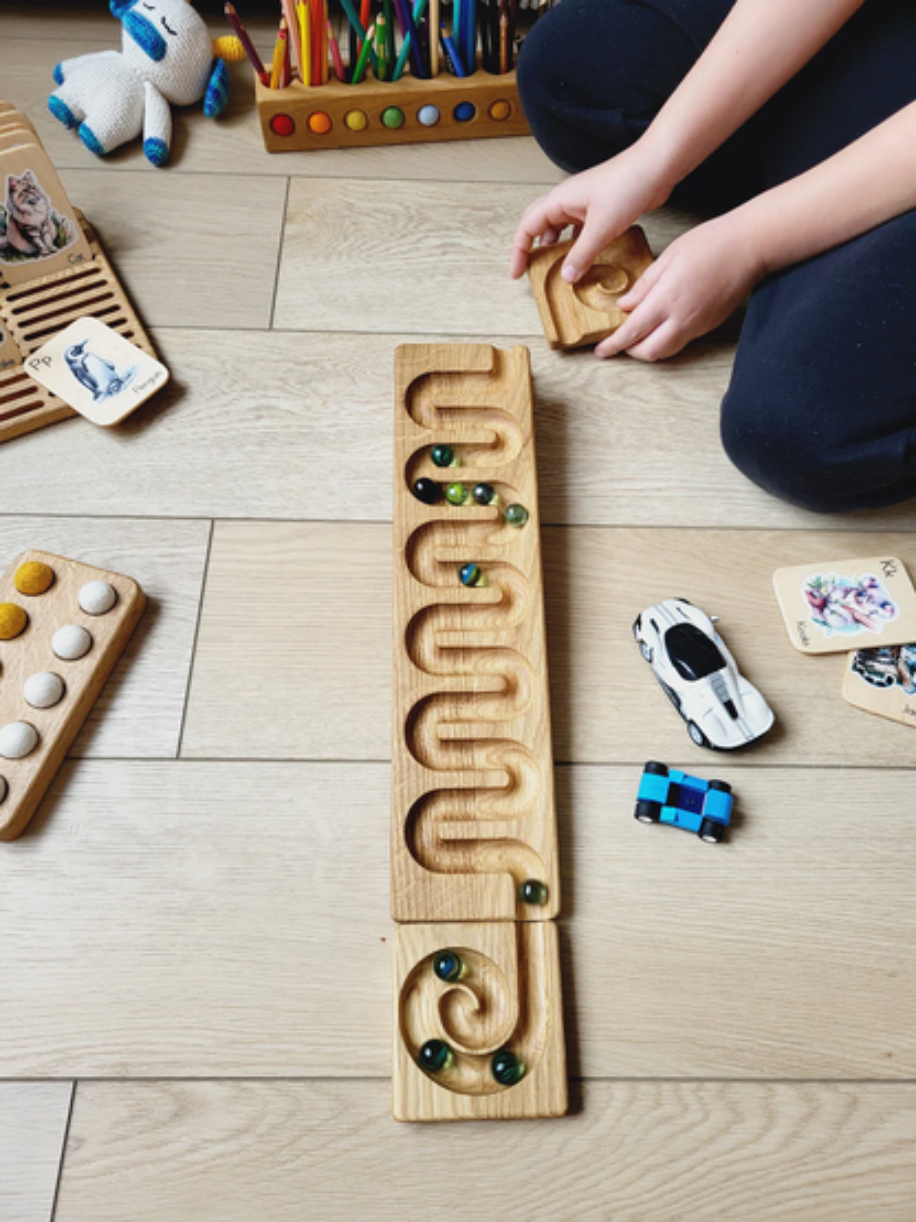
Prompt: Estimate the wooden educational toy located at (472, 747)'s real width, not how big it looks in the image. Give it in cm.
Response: 9.5

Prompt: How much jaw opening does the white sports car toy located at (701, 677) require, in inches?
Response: 1.9

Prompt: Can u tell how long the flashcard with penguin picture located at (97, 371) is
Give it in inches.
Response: 3.6

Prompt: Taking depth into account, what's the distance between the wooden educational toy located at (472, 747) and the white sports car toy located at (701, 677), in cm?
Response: 15.1

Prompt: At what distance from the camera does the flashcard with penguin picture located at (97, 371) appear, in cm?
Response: 92.2

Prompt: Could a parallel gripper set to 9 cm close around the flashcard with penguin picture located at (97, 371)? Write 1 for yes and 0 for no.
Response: 1

